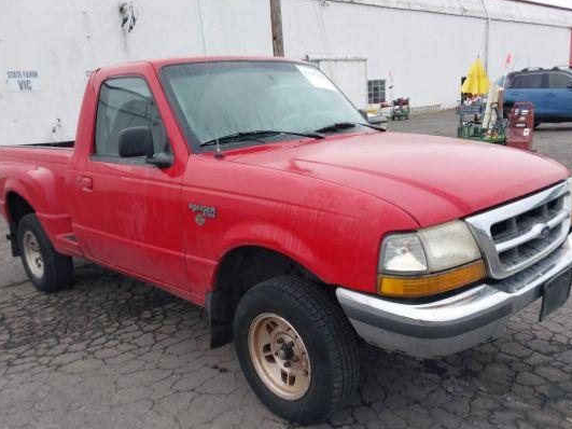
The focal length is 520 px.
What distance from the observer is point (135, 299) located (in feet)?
15.3

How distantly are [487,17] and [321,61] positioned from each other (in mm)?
13888

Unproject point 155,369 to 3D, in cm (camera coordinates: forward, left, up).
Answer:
(341, 86, -102)

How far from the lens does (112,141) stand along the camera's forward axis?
3.76 m

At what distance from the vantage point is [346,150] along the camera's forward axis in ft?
9.69

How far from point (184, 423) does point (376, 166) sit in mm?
1705

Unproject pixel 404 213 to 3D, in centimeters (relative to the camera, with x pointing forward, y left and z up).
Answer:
(213, -49, 0)

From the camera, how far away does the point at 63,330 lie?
161 inches

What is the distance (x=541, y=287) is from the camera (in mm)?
2454

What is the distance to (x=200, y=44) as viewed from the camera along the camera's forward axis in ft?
59.0

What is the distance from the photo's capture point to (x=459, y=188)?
2.35 m

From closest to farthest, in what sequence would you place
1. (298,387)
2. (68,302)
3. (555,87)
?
1. (298,387)
2. (68,302)
3. (555,87)

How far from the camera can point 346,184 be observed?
91.4 inches

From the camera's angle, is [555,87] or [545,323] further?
[555,87]

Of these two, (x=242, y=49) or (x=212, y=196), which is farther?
(x=242, y=49)

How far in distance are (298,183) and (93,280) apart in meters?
3.50

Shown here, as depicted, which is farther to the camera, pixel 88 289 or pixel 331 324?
pixel 88 289

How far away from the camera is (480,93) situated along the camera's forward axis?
41.4 ft

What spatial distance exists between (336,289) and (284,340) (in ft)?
1.79

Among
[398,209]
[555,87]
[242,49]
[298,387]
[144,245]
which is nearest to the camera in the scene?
[398,209]

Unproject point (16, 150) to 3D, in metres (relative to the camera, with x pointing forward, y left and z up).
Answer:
(4.94, 2.53, 0.60)

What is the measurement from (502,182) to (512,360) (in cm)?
133

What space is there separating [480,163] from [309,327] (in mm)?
1229
